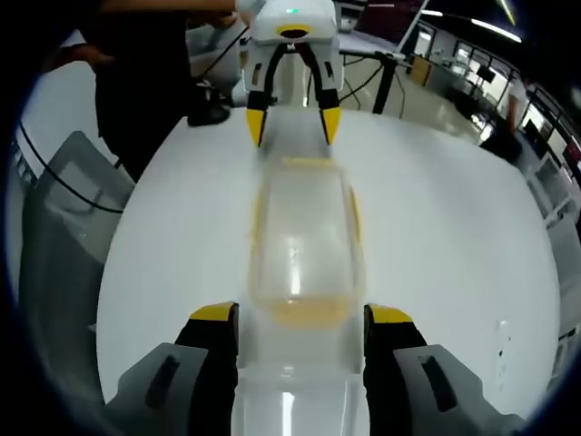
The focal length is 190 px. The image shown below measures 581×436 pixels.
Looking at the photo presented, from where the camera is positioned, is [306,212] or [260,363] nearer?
[260,363]

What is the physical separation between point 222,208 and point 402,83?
4440 mm

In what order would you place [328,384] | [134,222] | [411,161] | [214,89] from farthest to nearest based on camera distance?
[214,89] → [411,161] → [134,222] → [328,384]

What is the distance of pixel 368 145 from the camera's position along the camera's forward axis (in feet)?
0.94

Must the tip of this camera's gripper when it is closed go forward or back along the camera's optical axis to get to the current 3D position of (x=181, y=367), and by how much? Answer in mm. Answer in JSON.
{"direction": "back", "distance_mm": 86}

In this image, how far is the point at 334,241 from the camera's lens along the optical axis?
19.8 cm

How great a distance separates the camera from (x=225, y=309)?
0.10 metres

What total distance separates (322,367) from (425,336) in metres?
0.11

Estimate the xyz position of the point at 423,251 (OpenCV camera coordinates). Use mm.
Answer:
(148, 35, 192)

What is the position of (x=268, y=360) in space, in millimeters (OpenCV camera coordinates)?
(-27, 123, 137)

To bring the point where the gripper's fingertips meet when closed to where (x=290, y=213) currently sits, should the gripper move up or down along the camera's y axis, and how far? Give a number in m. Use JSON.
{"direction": "up", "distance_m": 0.065}

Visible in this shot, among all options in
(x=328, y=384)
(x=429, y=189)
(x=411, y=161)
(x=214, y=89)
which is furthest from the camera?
(x=214, y=89)

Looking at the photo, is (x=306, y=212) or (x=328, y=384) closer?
(x=328, y=384)

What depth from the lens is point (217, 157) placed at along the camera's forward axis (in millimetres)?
265

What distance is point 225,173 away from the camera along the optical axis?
0.25 metres

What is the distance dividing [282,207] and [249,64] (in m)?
0.17

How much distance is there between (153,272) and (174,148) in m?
0.23

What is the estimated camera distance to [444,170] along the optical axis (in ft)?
0.89

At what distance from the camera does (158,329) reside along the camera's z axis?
0.457 ft

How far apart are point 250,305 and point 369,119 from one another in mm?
389

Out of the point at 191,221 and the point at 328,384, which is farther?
the point at 191,221

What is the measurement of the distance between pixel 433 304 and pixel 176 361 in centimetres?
22.7

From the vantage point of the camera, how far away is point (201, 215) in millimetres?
211

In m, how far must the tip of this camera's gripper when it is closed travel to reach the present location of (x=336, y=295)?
0.05

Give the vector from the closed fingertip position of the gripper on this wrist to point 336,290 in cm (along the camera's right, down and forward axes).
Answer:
(2.5, 1.0, 4.4)

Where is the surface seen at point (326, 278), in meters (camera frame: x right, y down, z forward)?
(0.027, 0.054, 0.177)

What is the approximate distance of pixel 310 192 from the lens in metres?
0.23
